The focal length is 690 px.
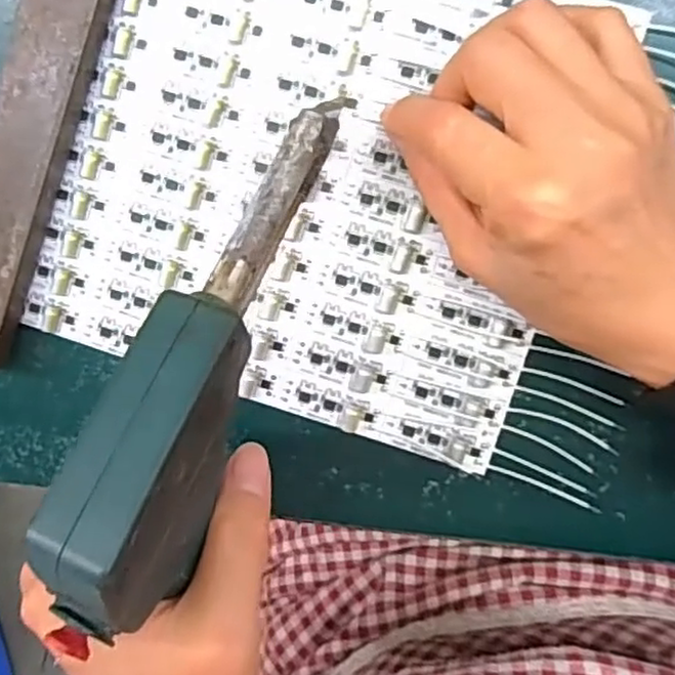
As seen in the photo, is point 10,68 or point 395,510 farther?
point 395,510

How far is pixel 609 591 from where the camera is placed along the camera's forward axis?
0.390m

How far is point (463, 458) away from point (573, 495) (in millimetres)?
48

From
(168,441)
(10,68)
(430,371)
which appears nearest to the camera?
(168,441)

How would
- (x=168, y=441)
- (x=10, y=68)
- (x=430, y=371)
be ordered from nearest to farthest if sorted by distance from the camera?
(x=168, y=441) < (x=10, y=68) < (x=430, y=371)

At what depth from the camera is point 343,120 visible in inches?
11.11

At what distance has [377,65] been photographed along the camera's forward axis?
276 millimetres

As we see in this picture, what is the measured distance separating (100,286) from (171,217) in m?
0.046

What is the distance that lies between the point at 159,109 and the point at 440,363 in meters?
0.162

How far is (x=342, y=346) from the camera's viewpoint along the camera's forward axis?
1.009ft

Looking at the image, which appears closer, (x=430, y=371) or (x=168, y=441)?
(x=168, y=441)

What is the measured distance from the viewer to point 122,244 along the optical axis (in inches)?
11.55

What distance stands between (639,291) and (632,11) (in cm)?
11.6

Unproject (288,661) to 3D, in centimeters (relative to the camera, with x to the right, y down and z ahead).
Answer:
(-3.2, 17.7, 42.0)

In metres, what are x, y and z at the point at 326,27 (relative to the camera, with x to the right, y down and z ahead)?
(-0.005, -0.127, 0.271)

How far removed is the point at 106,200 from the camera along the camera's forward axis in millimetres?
288

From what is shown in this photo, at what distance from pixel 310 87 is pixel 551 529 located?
216mm

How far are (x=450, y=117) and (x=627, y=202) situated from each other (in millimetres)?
59

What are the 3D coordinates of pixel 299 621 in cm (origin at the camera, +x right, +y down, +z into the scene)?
(-2.5, 15.7, 42.2)

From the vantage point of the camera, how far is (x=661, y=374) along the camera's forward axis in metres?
0.260

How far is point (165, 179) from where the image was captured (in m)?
0.287

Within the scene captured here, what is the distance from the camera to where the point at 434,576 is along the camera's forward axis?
0.407 metres

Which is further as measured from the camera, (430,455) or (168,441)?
(430,455)
